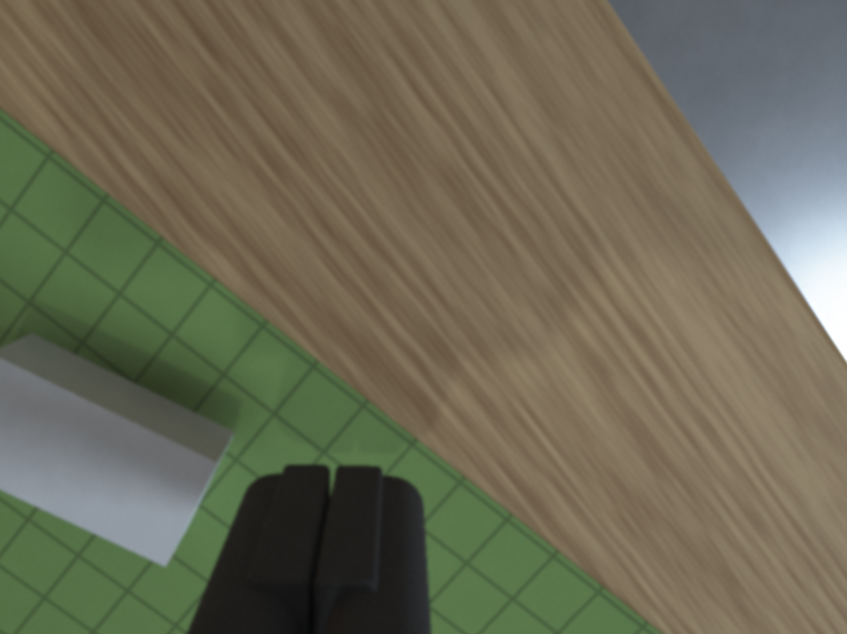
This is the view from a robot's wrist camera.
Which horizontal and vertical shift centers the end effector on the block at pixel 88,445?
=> left 4.2 centimetres; up 0.8 centimetres
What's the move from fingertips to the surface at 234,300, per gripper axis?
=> left 2.0 centimetres; up 2.9 centimetres; forward 2.4 centimetres
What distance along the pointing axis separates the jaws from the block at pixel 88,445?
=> about 0.6 centimetres
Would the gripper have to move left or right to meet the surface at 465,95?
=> right
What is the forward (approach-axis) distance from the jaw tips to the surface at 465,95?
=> about 2.7 centimetres
